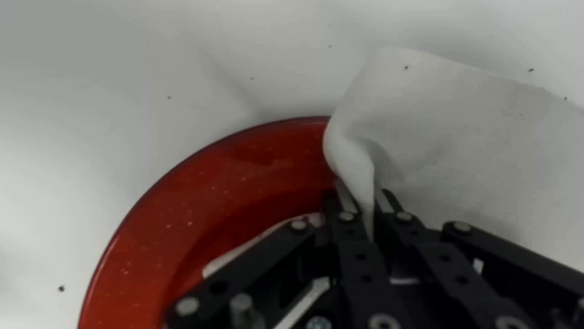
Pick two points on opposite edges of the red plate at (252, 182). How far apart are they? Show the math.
Actual size ≈ 5.4 cm
Edge pixels: (167, 174), (225, 251)
Apparent size = sqrt((225 - 167)^2 + (251 - 174)^2) = 96 px
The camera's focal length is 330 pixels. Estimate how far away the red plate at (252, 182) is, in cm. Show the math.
Depth = focal length * actual size / apparent size = 330 * 5.4 / 96 = 18.6 cm
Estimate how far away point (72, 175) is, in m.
0.193
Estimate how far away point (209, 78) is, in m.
0.190
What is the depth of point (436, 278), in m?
0.090
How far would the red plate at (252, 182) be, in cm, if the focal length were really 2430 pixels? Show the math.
Depth = focal length * actual size / apparent size = 2430 * 5.4 / 96 = 136.7 cm
